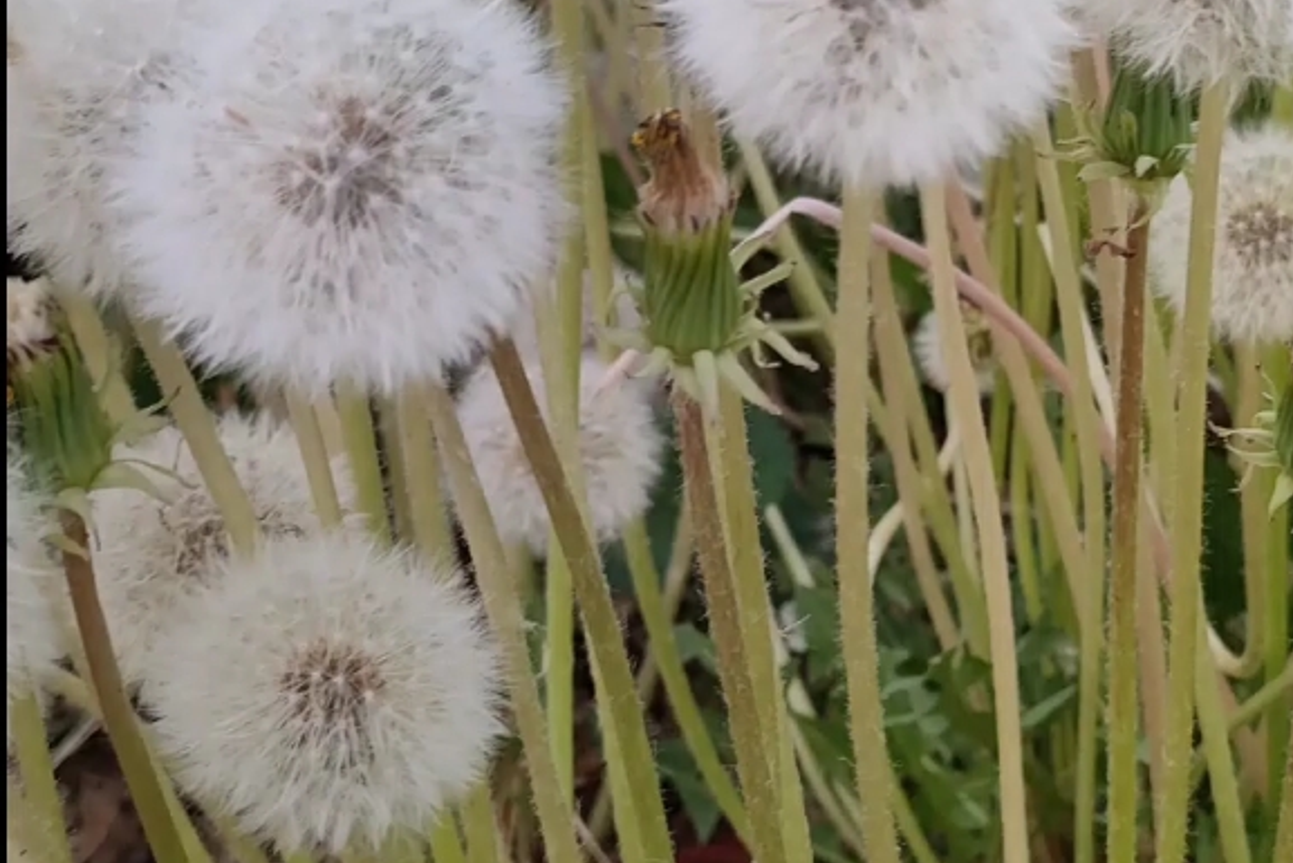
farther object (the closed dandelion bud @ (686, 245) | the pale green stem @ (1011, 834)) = pale green stem
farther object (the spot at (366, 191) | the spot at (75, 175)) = spot at (75, 175)
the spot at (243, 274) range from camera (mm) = 333
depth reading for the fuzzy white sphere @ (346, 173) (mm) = 333
